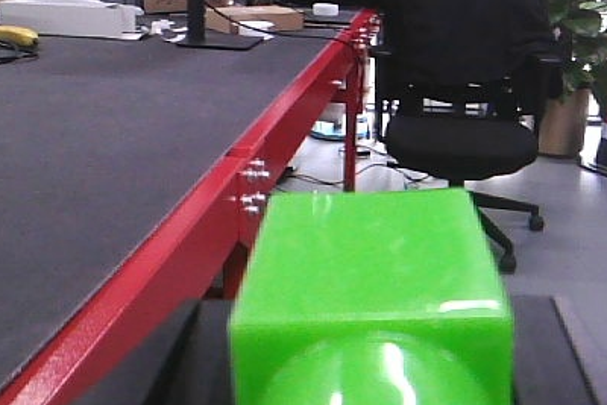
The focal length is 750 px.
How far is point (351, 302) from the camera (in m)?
0.087
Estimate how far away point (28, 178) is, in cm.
91.6
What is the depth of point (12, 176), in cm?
92.1
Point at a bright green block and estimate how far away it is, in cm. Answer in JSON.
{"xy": [371, 329], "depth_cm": 8.4}
